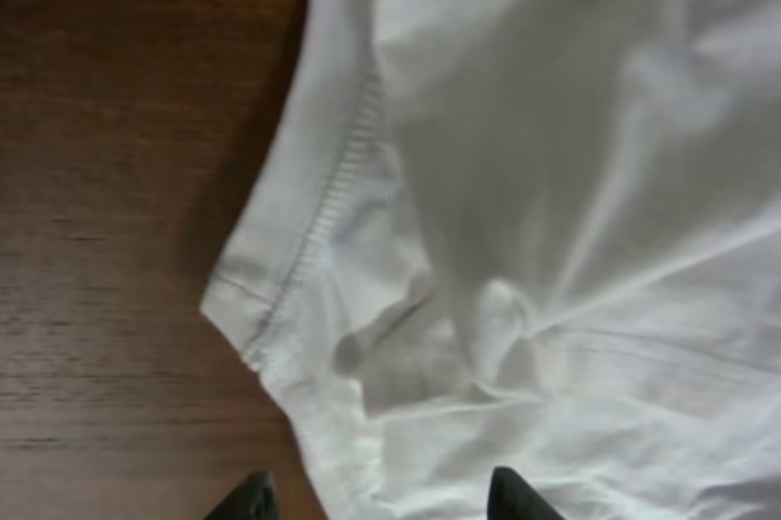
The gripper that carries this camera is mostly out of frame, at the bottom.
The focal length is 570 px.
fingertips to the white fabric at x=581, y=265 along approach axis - 3 inches
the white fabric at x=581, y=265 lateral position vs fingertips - right: 2 inches
